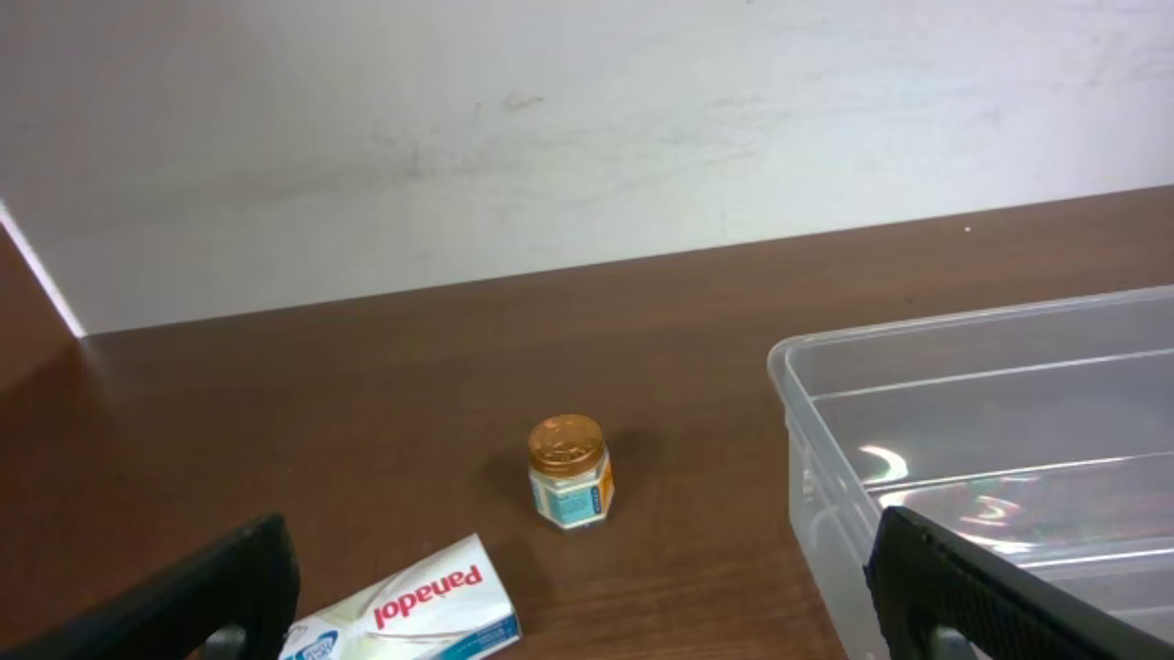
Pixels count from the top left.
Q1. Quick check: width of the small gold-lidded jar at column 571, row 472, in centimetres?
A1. 4.4

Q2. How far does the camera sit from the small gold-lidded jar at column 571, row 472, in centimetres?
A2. 30.5

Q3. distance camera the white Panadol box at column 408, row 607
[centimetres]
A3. 26.0

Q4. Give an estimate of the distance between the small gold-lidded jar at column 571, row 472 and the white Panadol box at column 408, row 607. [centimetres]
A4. 9.7

